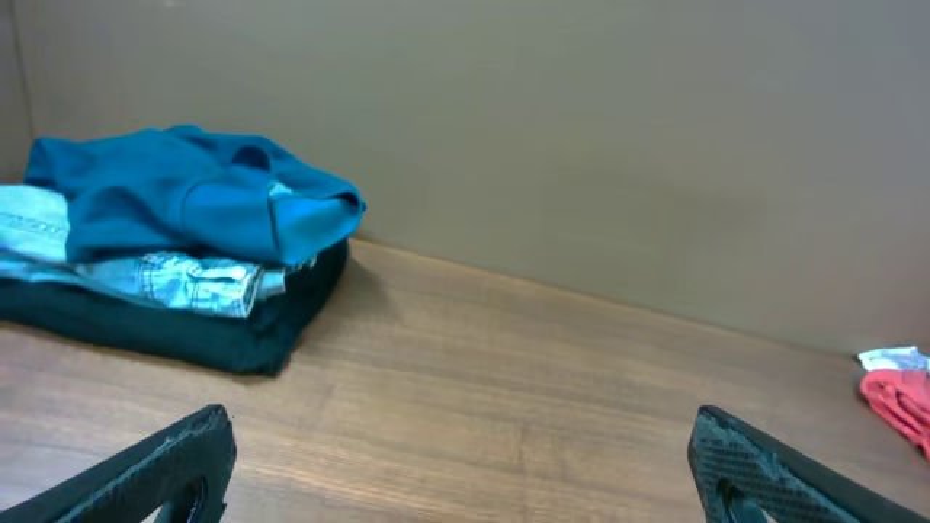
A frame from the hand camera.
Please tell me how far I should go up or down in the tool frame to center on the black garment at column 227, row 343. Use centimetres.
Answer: Down 15.0 centimetres.
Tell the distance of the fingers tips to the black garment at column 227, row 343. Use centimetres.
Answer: 33.8 centimetres.
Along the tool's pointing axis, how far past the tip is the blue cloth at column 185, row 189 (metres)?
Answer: 0.317 metres.
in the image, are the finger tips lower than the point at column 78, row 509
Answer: No.
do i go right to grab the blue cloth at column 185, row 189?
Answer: No.
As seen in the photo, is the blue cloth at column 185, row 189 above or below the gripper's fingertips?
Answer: Above.
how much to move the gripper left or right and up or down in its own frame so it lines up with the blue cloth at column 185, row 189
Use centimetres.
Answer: Left 24.1 centimetres / down 4.8 centimetres.
